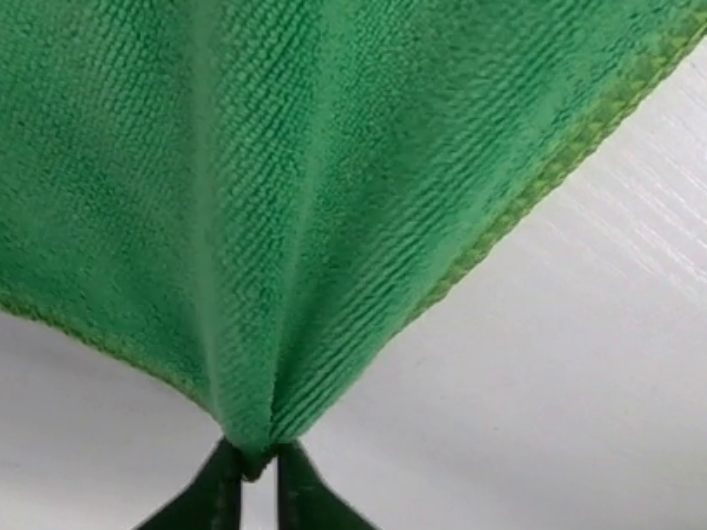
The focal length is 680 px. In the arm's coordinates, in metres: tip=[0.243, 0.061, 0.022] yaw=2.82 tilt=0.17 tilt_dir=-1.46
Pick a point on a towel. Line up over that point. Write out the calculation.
Towel: pixel (227, 153)
Where the gripper would land: (254, 387)
Offset right in the picture ≈ -0.002 m
Offset up in the picture ≈ 0.067 m
Picture right, in the arm's axes = (cos(yaw), sin(yaw)) = (cos(2.82), sin(2.82)) = (-0.949, 0.316)
Picture up, in the arm's axes = (-sin(yaw), cos(yaw)) = (-0.316, -0.949)
Move = offset right * picture right + offset up * picture up = -0.002 * (-0.949, 0.316) + 0.067 * (-0.316, -0.949) = (-0.019, -0.064) m
Target = tip + move = (0.243, 0.061) + (-0.019, -0.064) = (0.224, -0.003) m
Length of the move = sqrt((-0.019)^2 + (-0.064)^2) = 0.067 m
Lined up before moving (within 0.02 m)? 0.067 >= 0.02, so no
